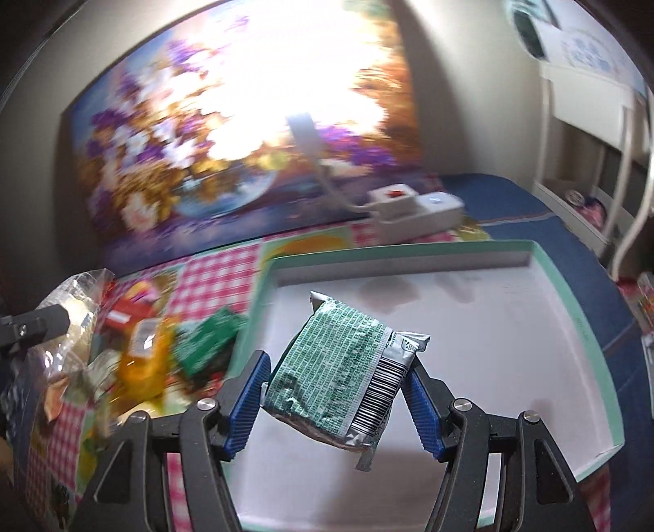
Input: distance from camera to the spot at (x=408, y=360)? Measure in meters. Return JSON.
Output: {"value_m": 0.100}
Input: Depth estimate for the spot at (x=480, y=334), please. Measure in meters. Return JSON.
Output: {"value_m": 0.182}
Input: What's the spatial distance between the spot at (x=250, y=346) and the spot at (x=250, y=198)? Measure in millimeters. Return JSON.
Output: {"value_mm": 215}
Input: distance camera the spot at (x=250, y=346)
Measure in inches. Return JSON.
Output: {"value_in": 7.7}
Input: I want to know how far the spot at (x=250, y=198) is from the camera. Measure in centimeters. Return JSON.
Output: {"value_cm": 31.7}
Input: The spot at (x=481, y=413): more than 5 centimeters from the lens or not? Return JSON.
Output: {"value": true}
